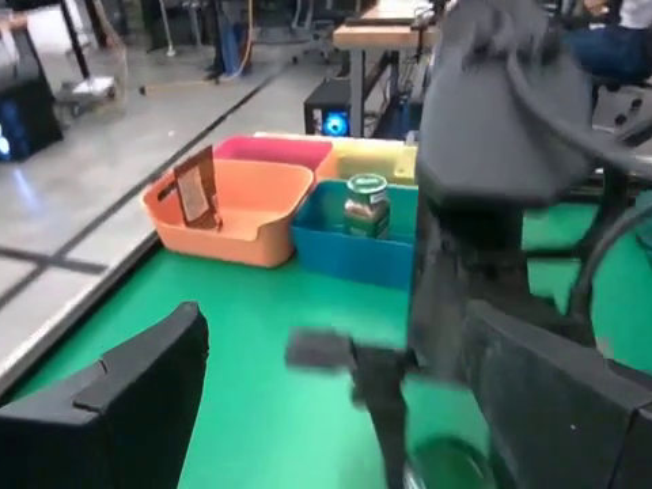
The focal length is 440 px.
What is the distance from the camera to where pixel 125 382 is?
0.06 m

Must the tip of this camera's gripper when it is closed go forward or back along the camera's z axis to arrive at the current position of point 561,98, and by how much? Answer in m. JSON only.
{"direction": "forward", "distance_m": 0.065}

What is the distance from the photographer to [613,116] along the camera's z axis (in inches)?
115.30

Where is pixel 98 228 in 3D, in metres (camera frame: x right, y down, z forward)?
(-1.270, -0.087, 2.356)

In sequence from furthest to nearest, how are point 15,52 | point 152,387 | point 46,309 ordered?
point 15,52, point 46,309, point 152,387

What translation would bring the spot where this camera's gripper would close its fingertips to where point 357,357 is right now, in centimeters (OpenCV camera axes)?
(1.5, 3.9, 12.1)

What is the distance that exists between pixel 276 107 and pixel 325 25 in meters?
1.70

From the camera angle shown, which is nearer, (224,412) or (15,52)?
(224,412)

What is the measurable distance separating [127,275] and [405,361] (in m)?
0.44

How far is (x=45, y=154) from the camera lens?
10.803ft

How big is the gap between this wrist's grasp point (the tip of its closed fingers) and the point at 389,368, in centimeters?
13.0

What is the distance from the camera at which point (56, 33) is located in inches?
182.72

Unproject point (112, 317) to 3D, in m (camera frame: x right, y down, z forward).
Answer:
(-0.250, 0.085, 0.494)

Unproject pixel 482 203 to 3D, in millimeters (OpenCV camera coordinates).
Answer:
(62, -16, 180)

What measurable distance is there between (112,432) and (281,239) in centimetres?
48.7

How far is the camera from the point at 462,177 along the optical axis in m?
0.18

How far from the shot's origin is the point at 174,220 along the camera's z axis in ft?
1.94

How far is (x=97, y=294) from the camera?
19.97 inches

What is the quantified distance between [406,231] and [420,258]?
38.1 centimetres

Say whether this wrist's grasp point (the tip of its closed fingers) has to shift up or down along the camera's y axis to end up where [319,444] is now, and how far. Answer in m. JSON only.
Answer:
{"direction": "down", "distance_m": 0.146}

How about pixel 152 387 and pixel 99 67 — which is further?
pixel 99 67

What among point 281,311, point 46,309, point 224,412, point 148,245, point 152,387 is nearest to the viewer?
point 152,387

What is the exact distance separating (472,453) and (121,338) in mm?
363

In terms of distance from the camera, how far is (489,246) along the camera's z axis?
22.4cm

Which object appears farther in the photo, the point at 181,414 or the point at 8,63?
the point at 8,63

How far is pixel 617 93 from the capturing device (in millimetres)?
2977

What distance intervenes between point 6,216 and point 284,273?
8.942 feet
